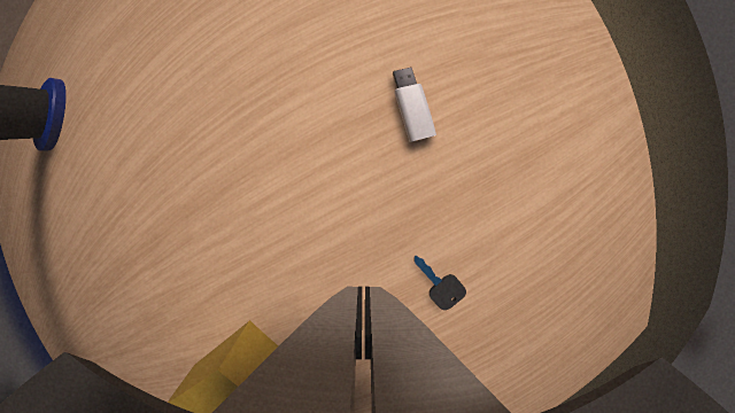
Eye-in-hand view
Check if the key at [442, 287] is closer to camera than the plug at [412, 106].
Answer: nope
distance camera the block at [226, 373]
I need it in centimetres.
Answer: 12.3
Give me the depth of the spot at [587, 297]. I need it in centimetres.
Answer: 18.5
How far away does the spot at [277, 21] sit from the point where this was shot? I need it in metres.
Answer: 0.141
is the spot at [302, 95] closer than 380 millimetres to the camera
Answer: yep
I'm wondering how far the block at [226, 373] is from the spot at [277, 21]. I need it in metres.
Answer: 0.231
